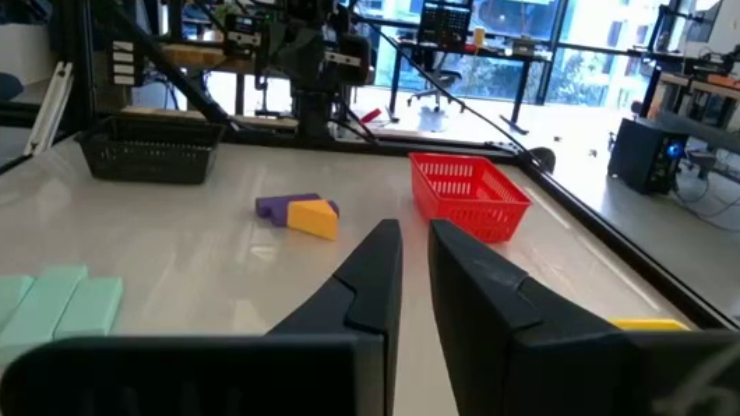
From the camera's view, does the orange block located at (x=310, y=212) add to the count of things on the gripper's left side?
Yes
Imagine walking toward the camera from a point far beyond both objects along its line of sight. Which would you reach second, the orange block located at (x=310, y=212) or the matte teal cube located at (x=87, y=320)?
The matte teal cube
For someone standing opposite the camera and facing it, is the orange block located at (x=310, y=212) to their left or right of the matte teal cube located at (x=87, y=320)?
Left
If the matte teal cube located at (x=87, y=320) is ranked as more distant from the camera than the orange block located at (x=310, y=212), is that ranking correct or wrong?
Wrong
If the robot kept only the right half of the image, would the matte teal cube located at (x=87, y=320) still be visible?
No
